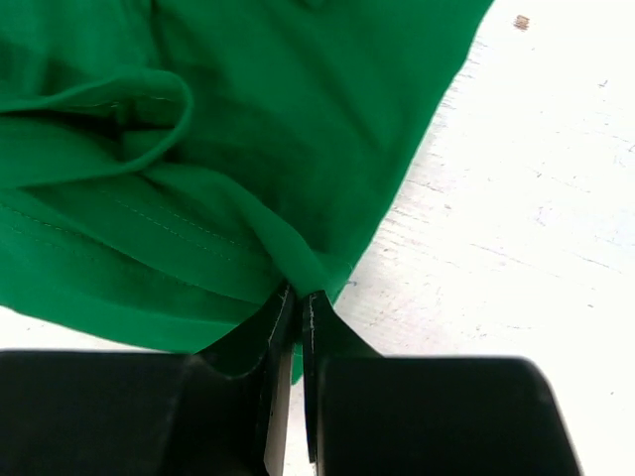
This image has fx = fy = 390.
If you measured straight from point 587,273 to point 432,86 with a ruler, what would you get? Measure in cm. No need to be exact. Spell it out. Thirteen centimetres
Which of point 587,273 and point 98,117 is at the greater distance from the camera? Point 587,273
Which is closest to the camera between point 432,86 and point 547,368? Point 432,86
